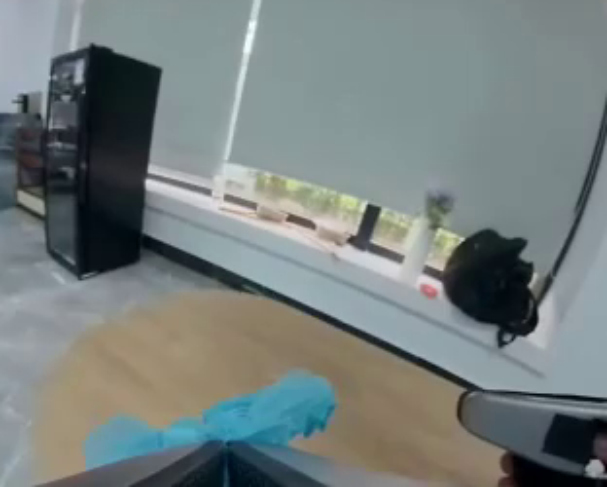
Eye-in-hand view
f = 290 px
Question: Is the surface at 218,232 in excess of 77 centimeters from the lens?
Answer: Yes.

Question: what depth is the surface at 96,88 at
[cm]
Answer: About 96.0 centimeters from the camera.

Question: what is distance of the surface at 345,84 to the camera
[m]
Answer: About 1.378 meters from the camera.

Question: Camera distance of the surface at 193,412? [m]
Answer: Looks like 0.268 meters.

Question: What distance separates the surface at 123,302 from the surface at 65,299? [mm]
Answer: They're about 264 millimeters apart.

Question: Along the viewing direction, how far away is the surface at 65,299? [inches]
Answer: About 37.9 inches.

